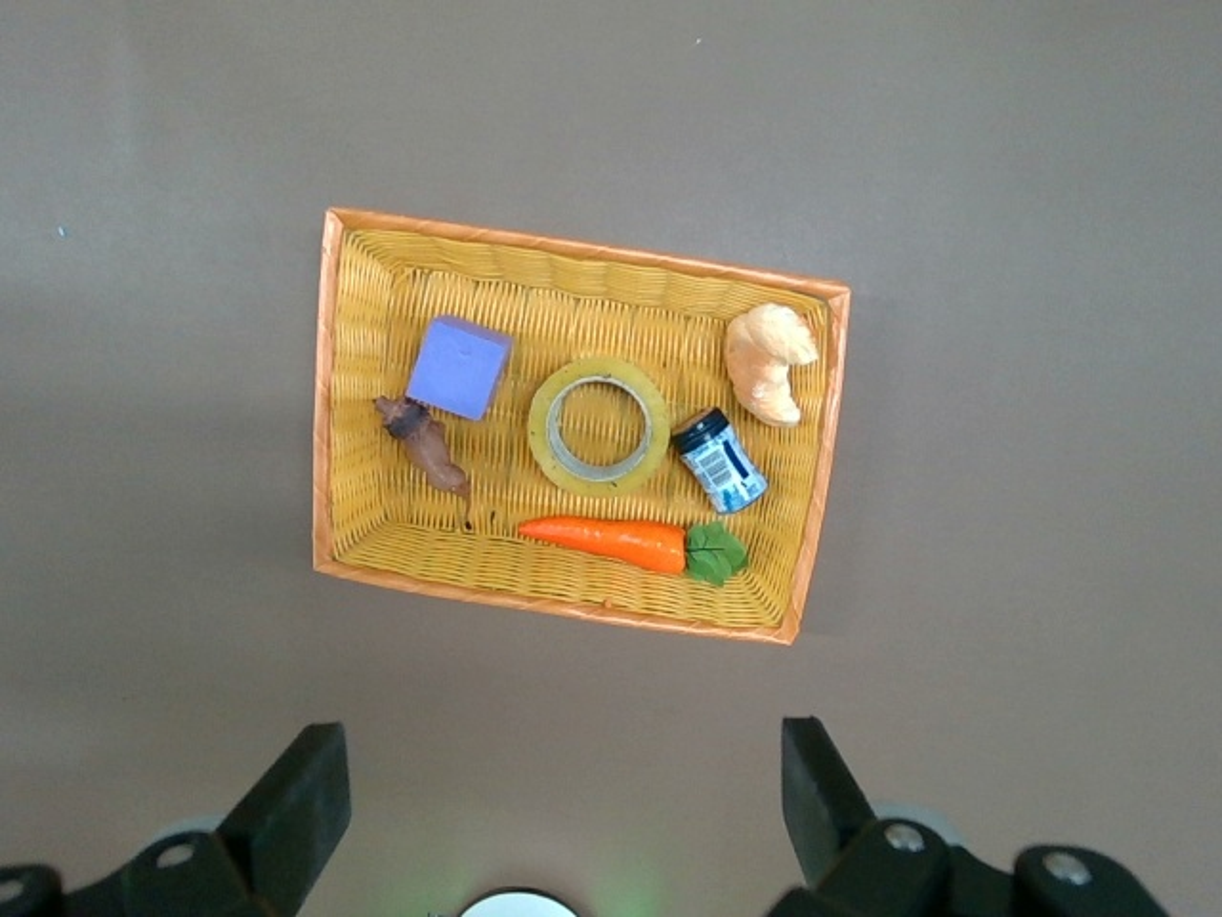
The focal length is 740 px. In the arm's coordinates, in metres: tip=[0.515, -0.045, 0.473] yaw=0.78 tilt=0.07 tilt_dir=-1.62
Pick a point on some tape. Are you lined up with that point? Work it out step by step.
Tape: pixel (587, 478)
Going straight down, the gripper lands at: (626, 442)
Gap right in the image ≈ -0.031 m
Gap up in the image ≈ -0.026 m
Image right, in the arm's axes = (cos(yaw), sin(yaw)) = (cos(0.78), sin(0.78)) = (0.711, 0.703)
Image up, in the arm's axes = (-sin(yaw), cos(yaw)) = (-0.703, 0.711)
Move = gap right × image right + gap up × image up = -0.031 × (0.711, 0.703) + (-0.026) × (-0.703, 0.711) = (-0.004, -0.040) m
Goal = tip + move = (0.515, -0.045) + (-0.004, -0.040) = (0.511, -0.085) m
Distance to move = √((-0.004)² + (-0.040)²) = 0.040 m
Lined up (within 0.02 m)? 0.040 ≥ 0.02, so no
